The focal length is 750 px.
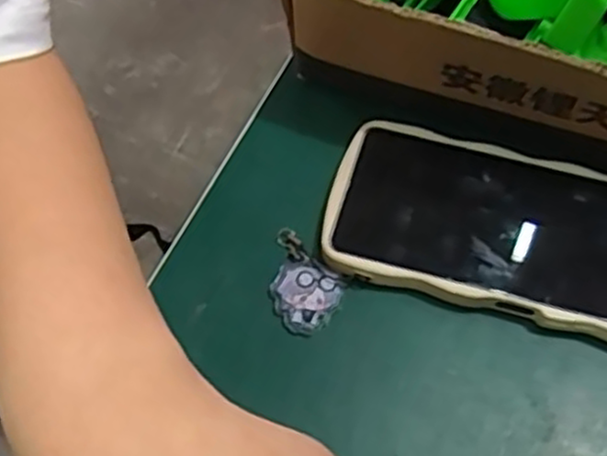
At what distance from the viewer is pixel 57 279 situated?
0.214 m

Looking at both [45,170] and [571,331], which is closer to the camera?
[45,170]

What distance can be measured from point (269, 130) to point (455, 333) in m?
0.139

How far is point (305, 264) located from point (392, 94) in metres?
0.097

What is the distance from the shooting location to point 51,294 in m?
0.209

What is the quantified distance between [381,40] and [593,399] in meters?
0.179

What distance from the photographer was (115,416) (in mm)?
191

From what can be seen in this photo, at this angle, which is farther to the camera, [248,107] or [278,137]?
[248,107]

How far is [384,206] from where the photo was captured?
0.339 metres

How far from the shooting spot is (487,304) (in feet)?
1.036

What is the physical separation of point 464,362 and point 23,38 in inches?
8.46

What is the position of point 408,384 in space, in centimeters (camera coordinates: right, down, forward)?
(4.3, 6.4, 30.4)

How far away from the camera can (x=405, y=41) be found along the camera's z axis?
0.327 metres

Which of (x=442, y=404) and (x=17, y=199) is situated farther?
(x=442, y=404)

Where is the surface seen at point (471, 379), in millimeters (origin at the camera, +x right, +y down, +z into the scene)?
(69, 62, 304)

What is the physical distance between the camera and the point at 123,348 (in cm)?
20.4

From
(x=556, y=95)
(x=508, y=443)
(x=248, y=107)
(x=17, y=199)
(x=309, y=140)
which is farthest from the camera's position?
(x=248, y=107)

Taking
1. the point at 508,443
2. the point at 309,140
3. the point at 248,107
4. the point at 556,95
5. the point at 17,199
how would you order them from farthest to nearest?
the point at 248,107 → the point at 309,140 → the point at 556,95 → the point at 508,443 → the point at 17,199

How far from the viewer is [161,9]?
1456 millimetres

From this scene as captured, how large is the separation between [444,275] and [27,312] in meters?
0.175

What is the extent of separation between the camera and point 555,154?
34.5 centimetres

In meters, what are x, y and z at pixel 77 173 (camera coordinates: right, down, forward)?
(-0.078, -0.019, 0.265)

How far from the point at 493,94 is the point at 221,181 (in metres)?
0.132
